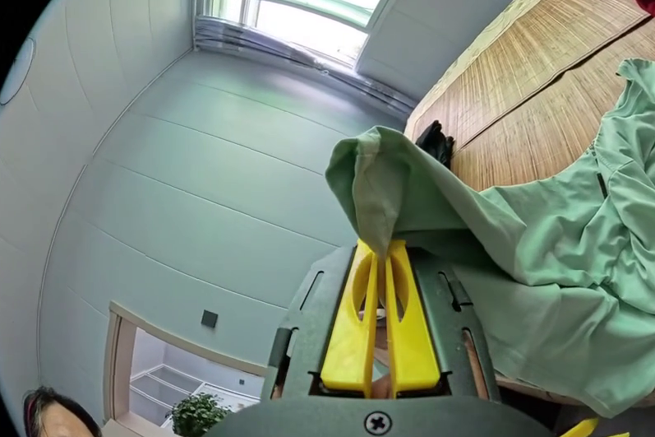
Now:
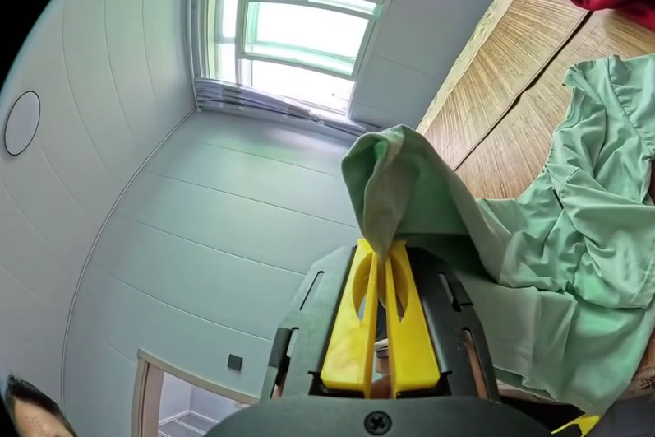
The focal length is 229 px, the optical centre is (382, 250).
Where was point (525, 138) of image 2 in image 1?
[565, 117]
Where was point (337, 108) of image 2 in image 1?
[344, 59]
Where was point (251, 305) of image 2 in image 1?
[233, 259]
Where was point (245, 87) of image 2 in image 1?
[248, 28]
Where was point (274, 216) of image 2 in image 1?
[265, 166]
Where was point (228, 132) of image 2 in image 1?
[225, 74]
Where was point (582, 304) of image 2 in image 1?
[618, 303]
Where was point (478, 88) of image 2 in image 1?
[511, 58]
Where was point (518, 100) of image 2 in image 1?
[559, 78]
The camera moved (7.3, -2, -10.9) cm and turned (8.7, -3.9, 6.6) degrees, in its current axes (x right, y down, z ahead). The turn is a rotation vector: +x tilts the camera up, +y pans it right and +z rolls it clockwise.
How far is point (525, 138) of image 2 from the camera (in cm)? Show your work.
Same point in image 1: (565, 117)
Lens distortion: too large to triangulate
Depth ≈ 62.4 cm
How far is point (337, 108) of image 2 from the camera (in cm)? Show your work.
Same point in image 1: (344, 59)
Lens distortion: too large to triangulate
Depth ≈ 302.9 cm
